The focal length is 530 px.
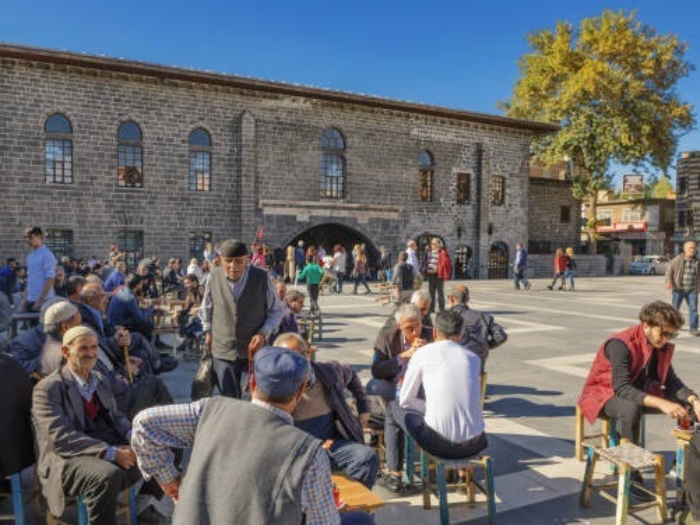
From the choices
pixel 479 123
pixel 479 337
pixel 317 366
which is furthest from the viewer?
pixel 479 123

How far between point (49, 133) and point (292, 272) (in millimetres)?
10176

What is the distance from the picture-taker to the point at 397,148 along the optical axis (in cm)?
2598

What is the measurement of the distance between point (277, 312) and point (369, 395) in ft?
3.83

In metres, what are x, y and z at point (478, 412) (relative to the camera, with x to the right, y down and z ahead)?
(0.88, 1.03, 3.73)

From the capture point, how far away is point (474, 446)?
3.68 m

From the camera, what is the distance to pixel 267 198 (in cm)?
2263

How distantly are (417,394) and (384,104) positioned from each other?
74.1ft

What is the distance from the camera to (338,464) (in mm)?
3298

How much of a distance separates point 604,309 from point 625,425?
12.4 m

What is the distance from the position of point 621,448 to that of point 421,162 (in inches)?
945

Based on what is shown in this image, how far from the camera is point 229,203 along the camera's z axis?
72.3 ft

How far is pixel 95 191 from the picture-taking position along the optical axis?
19.3m

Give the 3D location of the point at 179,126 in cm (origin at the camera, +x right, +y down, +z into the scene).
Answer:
(-675, -539, 2077)

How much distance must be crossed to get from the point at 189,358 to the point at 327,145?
17.3 meters

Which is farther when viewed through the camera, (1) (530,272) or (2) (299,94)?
(1) (530,272)

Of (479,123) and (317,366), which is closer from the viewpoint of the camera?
(317,366)

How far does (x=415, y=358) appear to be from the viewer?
12.8 feet

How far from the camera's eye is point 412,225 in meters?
26.6

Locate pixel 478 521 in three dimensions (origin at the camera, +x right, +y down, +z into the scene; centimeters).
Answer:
(89, 180, 376)

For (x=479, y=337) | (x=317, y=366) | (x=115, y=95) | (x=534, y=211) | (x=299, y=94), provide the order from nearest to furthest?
(x=317, y=366), (x=479, y=337), (x=115, y=95), (x=299, y=94), (x=534, y=211)

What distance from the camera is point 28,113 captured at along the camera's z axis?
1785 cm

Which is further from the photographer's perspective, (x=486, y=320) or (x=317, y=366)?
(x=486, y=320)
